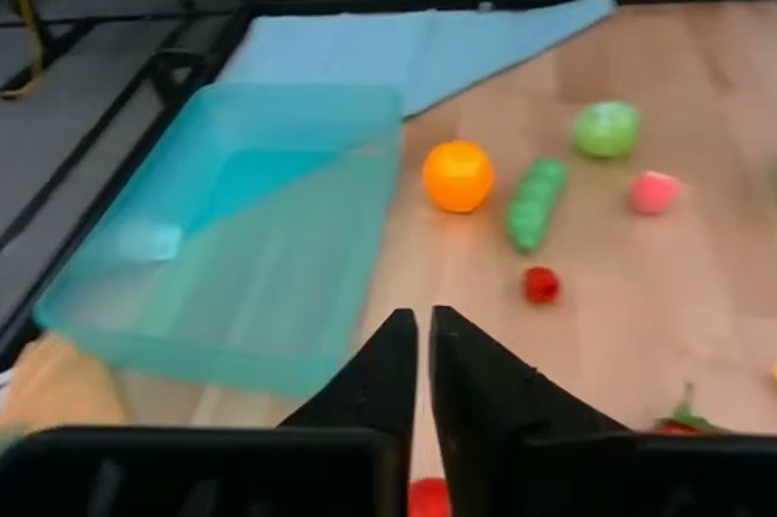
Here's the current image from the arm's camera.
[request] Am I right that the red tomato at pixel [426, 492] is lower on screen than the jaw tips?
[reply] yes
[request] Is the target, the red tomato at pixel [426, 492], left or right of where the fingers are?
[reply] right
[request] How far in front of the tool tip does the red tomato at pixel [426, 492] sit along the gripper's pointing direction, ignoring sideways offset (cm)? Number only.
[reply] 9.1
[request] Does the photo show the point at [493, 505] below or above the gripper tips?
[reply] below
